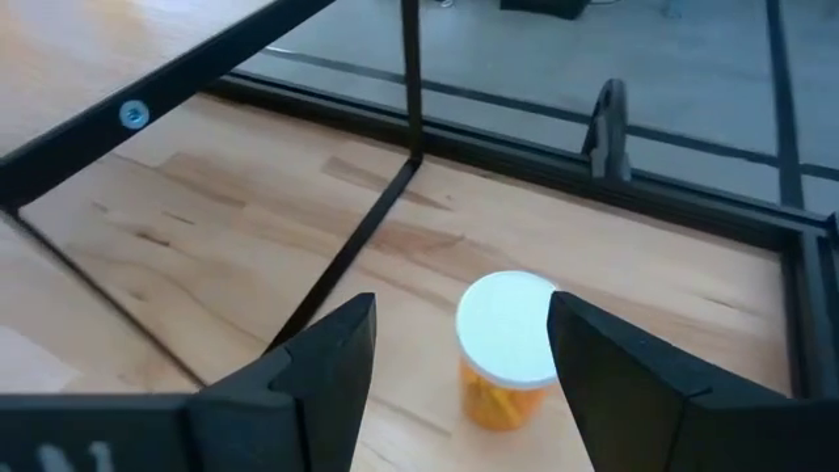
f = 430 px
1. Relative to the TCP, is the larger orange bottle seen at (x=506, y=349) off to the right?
Yes
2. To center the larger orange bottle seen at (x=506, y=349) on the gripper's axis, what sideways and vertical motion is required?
Right by 1.9 centimeters, down by 3.4 centimeters
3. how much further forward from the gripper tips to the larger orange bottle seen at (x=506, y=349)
~3.2 centimeters
